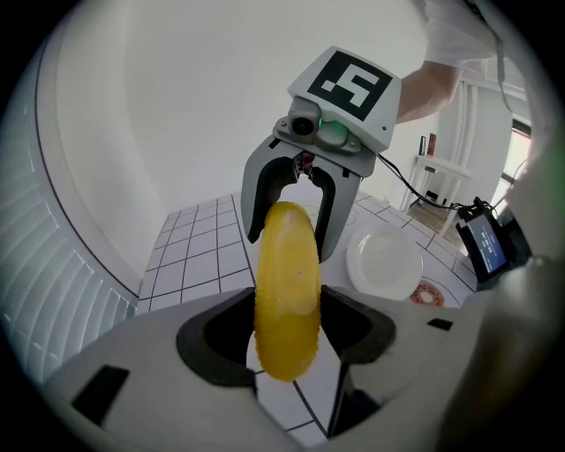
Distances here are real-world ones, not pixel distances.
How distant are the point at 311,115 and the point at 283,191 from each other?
329mm

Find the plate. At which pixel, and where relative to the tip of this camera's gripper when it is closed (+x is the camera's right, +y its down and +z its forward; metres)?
[384, 262], offset (0.152, 0.007, 0.068)

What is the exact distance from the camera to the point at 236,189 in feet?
1.42

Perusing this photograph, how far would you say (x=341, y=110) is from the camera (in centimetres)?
7.7

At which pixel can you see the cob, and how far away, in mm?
[287, 292], 77 mm

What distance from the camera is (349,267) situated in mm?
170

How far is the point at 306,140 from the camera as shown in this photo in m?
0.11

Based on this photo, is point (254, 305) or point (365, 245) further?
point (365, 245)

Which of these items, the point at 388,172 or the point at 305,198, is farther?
the point at 388,172

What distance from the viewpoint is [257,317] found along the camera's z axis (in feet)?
0.23

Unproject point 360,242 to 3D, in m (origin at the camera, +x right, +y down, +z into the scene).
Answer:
(0.131, 0.030, 0.207)

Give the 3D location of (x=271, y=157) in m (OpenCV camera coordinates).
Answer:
(-0.012, -0.066, 0.122)

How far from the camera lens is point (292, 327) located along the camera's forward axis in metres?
0.06

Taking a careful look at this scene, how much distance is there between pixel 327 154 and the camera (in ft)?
0.36

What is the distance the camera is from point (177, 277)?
0.604 ft

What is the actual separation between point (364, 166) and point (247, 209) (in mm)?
118

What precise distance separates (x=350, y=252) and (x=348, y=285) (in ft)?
0.16

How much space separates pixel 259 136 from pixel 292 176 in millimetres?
314

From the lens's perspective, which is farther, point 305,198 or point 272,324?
point 305,198
